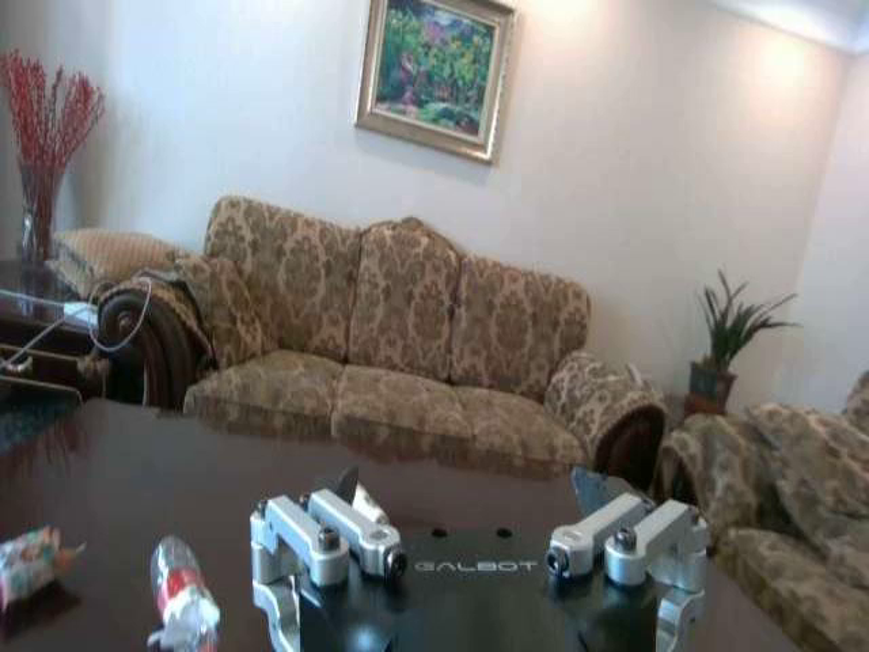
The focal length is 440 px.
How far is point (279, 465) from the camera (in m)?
1.135
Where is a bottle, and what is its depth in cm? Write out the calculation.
Pixel: (188, 610)
Edge pixels: (154, 593), (211, 595)
Span in the image = sqrt((211 - 154)**2 + (595 - 593)**2) = 57 px
Actual span ~ 8.0 cm
Depth = focal length * actual span / span in the image = 440 * 8.0 / 57 = 61.8 cm
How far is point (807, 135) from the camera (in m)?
2.876
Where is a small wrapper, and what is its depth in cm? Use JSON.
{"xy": [34, 560], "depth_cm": 65.1}
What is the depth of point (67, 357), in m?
1.659
